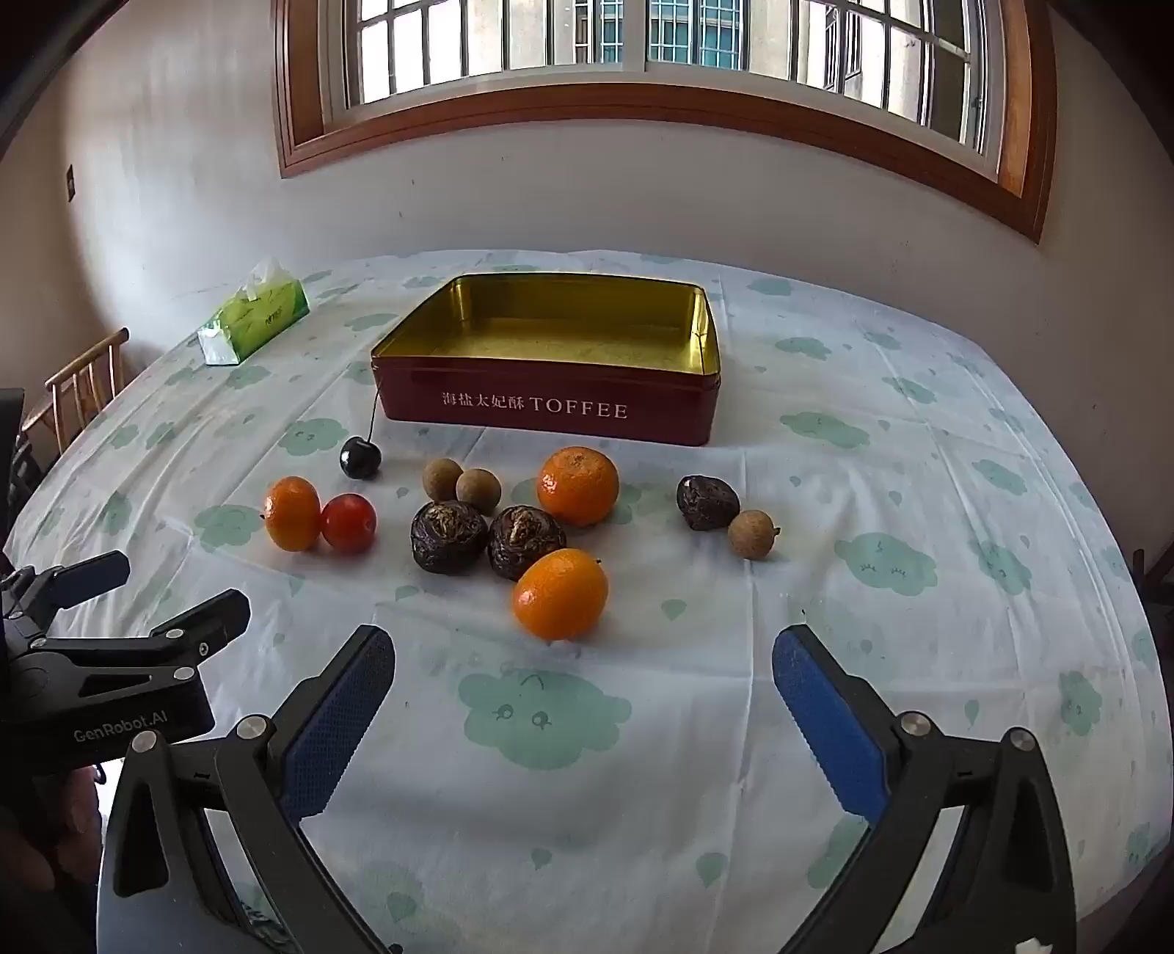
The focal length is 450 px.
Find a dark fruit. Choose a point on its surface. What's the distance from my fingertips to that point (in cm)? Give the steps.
Where the fingertips would meet: at (588, 622), depth ≈ 12.9 cm
Dark fruit: at (523, 534), depth ≈ 20.2 cm
Ahead = object depth - fingertip depth = 20.2 - 12.9 = 7.3 cm
Right of the fingertips ≈ -2.9 cm
Down from the fingertips ≈ -2.0 cm
Distance = √(ahead² + right² + down²) = √(7.3² + (-2.9)² + (-2.0)²) = 8.1 cm
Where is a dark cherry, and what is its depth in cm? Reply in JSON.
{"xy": [360, 459], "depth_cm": 25.2}
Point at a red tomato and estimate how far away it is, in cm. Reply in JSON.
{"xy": [348, 518], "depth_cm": 21.1}
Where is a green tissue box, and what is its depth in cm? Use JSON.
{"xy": [271, 303], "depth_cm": 42.4}
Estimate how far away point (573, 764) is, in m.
0.151
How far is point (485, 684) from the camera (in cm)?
17.5
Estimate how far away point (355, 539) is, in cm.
21.4
